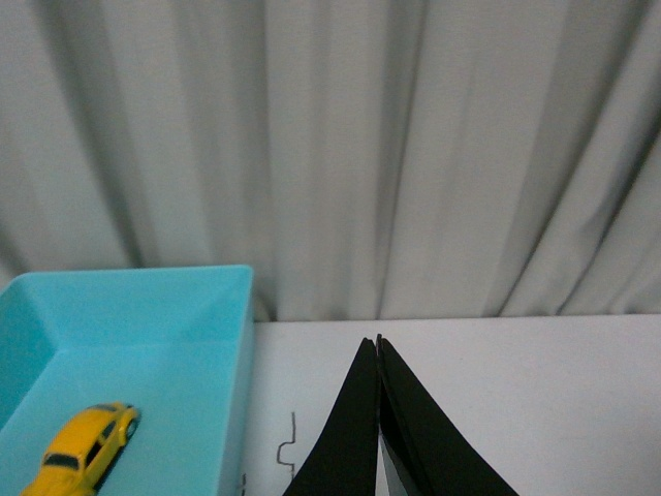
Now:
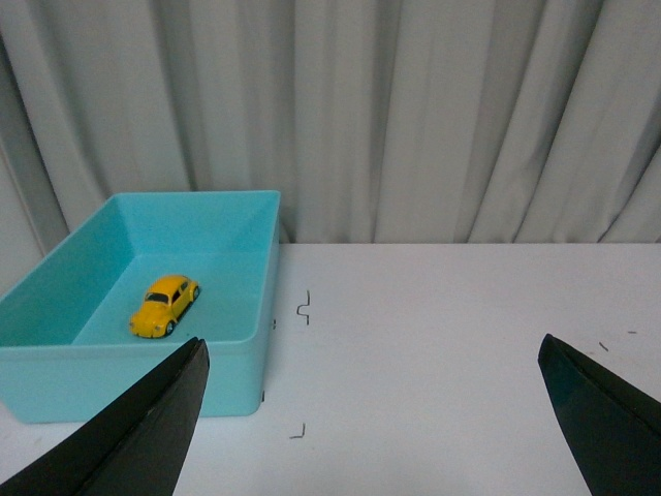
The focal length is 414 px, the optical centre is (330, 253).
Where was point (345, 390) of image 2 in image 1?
hidden
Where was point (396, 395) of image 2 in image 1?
hidden
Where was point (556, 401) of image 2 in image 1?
on the gripper
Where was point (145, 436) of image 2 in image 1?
on the gripper
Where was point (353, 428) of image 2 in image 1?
hidden
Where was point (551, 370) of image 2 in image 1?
on the gripper
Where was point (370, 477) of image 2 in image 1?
out of view
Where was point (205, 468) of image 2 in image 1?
out of view
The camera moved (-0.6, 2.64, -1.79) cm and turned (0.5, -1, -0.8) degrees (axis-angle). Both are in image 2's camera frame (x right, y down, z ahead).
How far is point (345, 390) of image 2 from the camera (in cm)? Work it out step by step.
Match in image 1: hidden, so can't triangulate
Depth by eye ≈ 41.4 cm
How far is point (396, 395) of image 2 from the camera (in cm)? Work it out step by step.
Match in image 1: hidden, so can't triangulate
Depth by eye ≈ 41.1 cm
